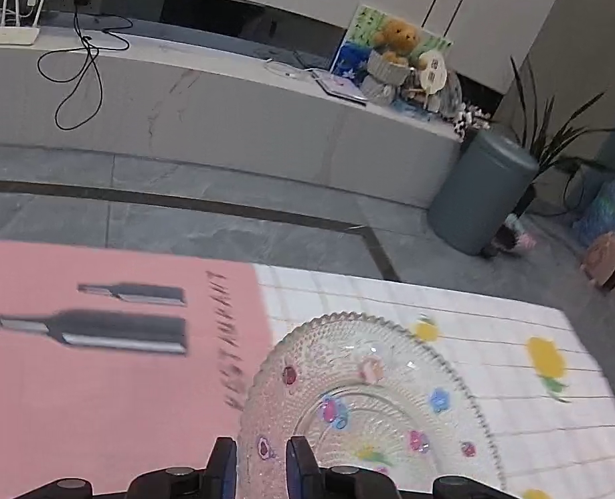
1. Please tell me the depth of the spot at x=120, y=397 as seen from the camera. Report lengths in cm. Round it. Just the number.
34
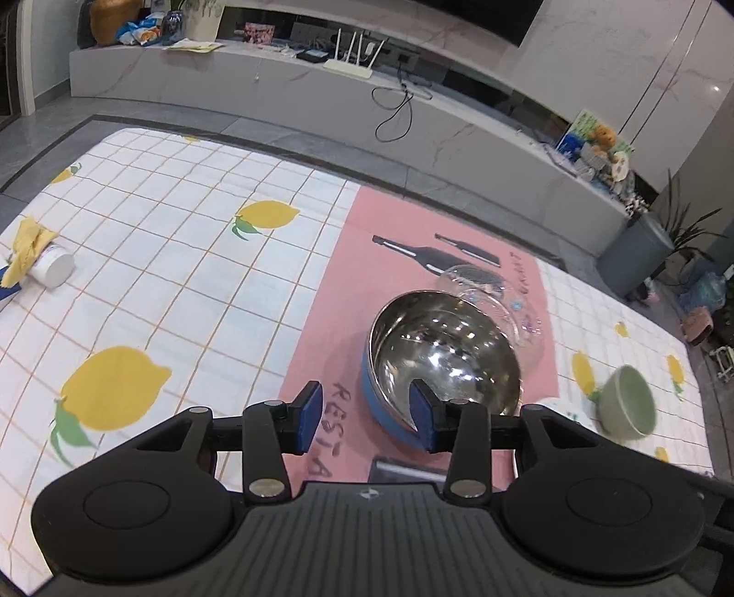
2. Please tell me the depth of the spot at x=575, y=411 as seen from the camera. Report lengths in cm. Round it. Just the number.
31
